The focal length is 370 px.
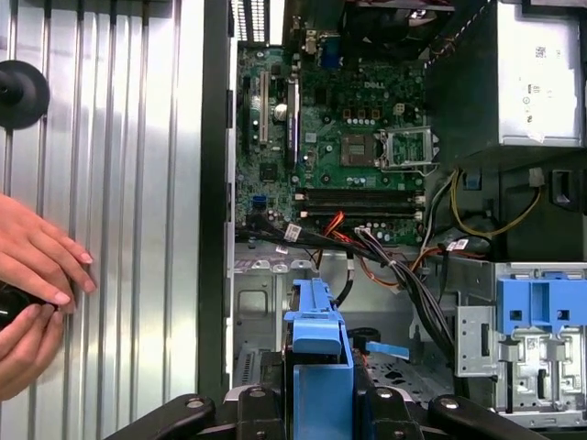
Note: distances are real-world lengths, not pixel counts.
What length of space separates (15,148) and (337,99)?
1.328ft

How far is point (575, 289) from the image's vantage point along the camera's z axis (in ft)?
1.007

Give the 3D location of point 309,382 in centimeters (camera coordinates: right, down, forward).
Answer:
(0.6, 5.4, 12.4)

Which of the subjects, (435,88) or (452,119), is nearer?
(452,119)

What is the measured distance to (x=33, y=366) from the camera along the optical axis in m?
0.389

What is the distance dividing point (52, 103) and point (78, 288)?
0.233m

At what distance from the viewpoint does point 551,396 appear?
12.50 inches

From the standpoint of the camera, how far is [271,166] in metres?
0.446

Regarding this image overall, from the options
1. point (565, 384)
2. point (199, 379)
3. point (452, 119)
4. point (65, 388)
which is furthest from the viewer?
point (65, 388)

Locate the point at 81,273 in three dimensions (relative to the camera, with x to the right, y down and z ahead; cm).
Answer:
(-25.0, 5.9, 42.9)

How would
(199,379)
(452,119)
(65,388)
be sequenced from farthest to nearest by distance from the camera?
(65,388) → (452,119) → (199,379)

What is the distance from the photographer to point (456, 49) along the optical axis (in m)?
0.394

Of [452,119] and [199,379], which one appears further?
[452,119]

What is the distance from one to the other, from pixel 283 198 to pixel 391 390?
1.141 ft

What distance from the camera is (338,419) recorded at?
0.123 m

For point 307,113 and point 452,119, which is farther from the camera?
point 307,113

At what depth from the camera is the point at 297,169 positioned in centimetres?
45.0

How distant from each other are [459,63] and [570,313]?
26.8 centimetres

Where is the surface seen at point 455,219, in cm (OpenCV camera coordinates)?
(19.8, -0.5, 43.8)

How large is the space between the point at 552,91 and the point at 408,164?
0.156 meters

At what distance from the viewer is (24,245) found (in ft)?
1.304

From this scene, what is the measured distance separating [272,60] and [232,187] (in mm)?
235

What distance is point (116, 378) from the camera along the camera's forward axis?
1.460 ft
